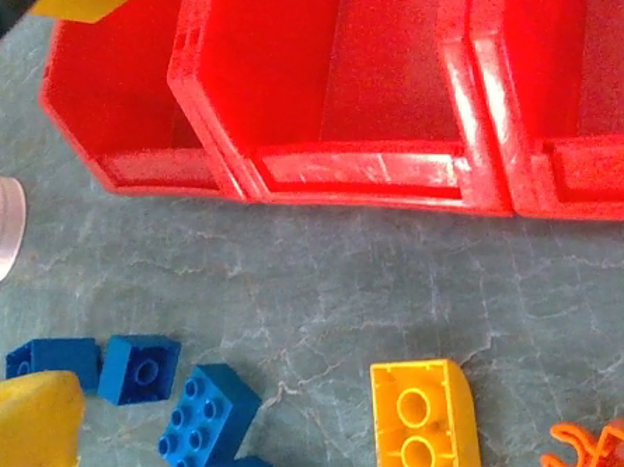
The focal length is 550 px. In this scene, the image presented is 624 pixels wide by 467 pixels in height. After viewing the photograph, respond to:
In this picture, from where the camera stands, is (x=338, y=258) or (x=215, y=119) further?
(x=338, y=258)

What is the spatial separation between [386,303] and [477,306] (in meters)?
0.041

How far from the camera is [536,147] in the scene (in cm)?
15.5

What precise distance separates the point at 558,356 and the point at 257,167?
13.7cm

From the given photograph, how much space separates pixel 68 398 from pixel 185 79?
0.146 meters

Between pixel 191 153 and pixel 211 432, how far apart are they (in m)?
0.129

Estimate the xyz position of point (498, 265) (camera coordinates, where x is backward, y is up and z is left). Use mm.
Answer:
(-205, -12, -71)

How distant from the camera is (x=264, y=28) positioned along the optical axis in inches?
8.93

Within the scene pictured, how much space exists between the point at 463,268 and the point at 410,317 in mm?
31

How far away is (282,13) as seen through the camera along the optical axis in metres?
0.233

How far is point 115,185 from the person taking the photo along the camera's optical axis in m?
0.314

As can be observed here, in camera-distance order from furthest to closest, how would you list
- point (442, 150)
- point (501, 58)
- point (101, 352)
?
point (101, 352) → point (442, 150) → point (501, 58)

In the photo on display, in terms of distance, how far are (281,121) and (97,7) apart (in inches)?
4.04

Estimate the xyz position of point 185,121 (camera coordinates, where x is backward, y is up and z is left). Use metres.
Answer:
(-0.331, 0.068, 0.075)

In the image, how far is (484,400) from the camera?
0.665 ft

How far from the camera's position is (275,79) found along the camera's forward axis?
0.770 ft

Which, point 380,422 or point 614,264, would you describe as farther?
point 380,422

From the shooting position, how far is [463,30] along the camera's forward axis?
5.49 inches

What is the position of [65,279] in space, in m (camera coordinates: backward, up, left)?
(-0.402, -0.032, 0.172)

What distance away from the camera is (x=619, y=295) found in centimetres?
17.8

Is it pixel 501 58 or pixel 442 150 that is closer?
pixel 501 58

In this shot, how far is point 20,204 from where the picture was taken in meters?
0.457

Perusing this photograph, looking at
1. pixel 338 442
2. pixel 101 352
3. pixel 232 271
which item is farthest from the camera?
pixel 101 352
